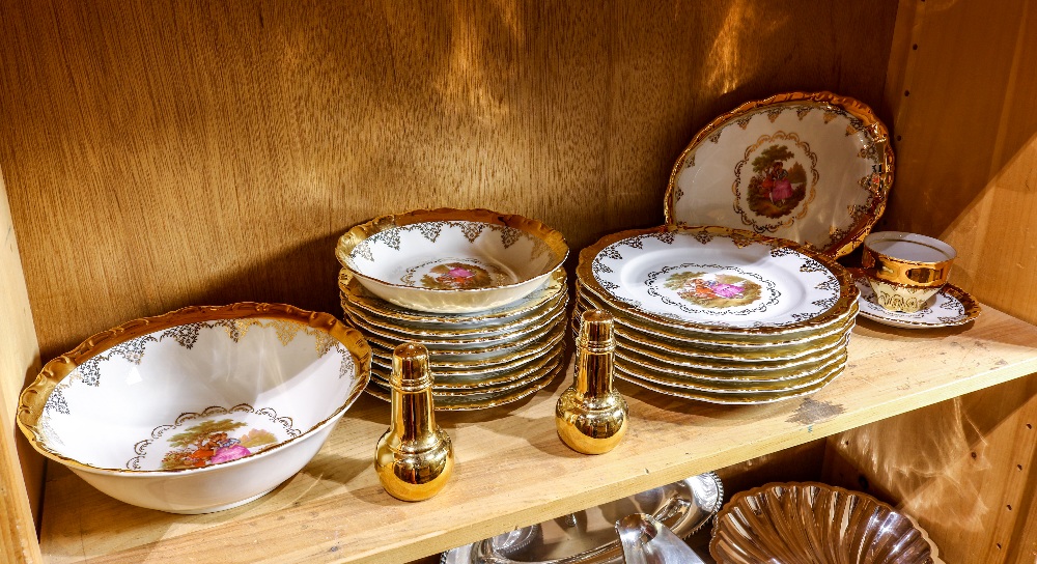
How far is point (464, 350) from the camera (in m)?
0.704
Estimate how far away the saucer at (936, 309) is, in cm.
89.7
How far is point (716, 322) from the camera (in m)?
0.696
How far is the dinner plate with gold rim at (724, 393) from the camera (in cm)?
70.8
